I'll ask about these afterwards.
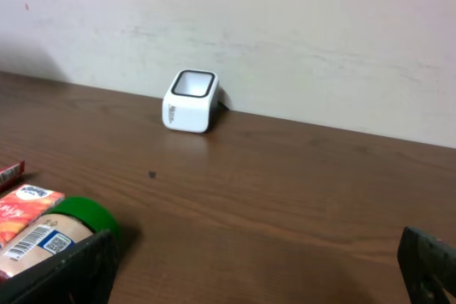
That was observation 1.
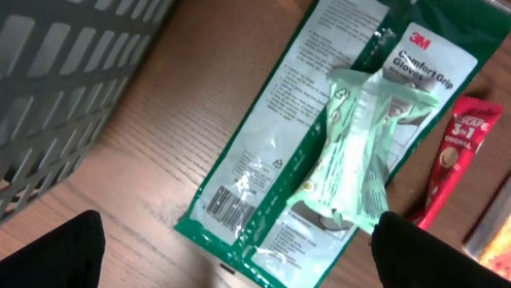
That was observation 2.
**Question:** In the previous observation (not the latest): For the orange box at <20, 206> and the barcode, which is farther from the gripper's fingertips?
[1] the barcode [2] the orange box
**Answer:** 2

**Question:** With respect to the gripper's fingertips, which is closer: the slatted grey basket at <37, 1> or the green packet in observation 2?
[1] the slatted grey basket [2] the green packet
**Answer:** 1

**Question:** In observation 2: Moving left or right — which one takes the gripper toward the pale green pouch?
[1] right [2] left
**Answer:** 1

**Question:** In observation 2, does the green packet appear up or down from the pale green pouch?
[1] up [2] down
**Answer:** 1

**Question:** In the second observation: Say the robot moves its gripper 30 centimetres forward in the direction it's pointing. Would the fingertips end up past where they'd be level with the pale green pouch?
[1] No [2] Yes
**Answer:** 2

